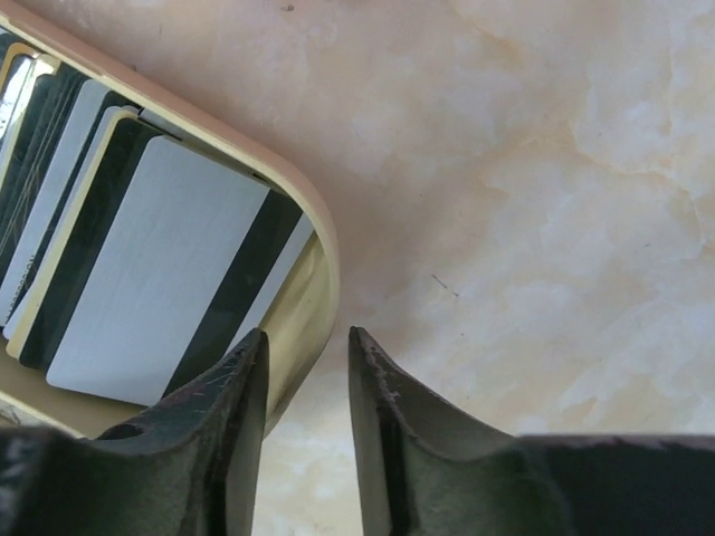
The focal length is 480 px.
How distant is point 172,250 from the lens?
0.446 ft

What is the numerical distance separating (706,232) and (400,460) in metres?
0.160

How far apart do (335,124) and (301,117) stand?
1.2cm

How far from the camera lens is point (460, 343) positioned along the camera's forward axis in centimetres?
18.0

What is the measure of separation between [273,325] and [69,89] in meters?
0.090

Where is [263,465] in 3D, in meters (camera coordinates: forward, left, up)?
(0.193, 0.039, -0.080)

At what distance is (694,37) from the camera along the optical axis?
154 millimetres

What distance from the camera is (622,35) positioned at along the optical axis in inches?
6.04

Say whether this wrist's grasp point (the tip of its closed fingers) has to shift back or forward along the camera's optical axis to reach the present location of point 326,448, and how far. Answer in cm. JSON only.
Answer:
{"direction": "forward", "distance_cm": 4.3}

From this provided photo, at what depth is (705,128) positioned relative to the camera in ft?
0.529

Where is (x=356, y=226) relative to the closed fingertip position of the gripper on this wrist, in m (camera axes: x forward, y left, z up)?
(0.020, -0.015, 0.036)

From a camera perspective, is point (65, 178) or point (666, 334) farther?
point (666, 334)

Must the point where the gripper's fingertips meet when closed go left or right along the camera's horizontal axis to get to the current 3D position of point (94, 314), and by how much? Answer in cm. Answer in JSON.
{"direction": "left", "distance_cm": 6.3}

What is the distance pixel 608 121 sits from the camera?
0.160 m

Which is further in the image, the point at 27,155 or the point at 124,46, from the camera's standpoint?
the point at 124,46

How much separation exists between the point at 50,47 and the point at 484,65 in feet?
0.403

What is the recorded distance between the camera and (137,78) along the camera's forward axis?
13.4cm

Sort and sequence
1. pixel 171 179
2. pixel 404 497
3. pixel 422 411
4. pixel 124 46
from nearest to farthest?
pixel 404 497 → pixel 422 411 → pixel 171 179 → pixel 124 46

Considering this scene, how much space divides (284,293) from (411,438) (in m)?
0.093

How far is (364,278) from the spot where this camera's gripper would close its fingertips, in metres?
0.035

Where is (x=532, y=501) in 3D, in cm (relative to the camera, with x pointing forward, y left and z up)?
(3.2, -1.1, -1.5)

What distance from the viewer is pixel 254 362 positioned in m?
0.110

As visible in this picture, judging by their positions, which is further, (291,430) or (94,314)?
(291,430)

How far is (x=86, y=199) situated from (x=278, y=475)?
0.428ft

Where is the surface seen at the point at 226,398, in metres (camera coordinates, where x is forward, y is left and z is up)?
(0.087, 0.024, -0.024)

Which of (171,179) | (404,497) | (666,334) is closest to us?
(404,497)

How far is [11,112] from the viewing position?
128mm
